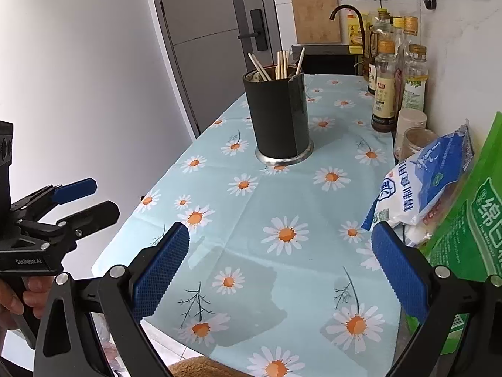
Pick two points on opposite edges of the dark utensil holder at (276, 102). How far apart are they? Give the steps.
Physical size: about 18.4 cm
Opposite edges: (271, 66), (289, 159)
Apparent size = sqrt((289 - 271)^2 + (159 - 66)^2) = 95 px
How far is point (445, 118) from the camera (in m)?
0.293
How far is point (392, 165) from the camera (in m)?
0.379
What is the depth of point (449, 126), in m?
0.277
